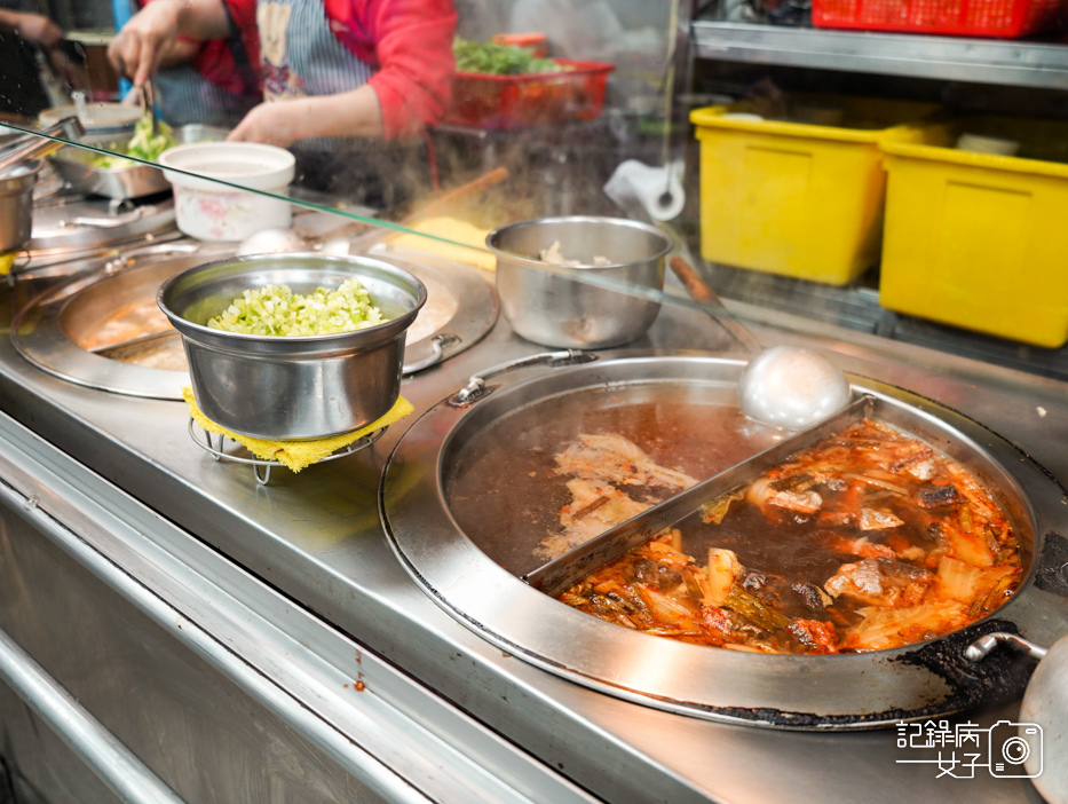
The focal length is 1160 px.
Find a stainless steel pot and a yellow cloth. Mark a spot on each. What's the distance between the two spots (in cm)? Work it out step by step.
Stainless steel pot: pixel (292, 362), depth ≈ 91.5 cm
Yellow cloth: pixel (297, 448), depth ≈ 95.9 cm
Difference in the image plane ≈ 7.0 cm
Depth difference = 95.9 − 91.5 = 4.4 cm
Distance = √(difference in the image plane² + depth difference²) = √(7.0² + 4.4²) = 8.3 cm
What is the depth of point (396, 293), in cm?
105.1
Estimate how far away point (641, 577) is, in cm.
94.5
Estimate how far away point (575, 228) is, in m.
1.313
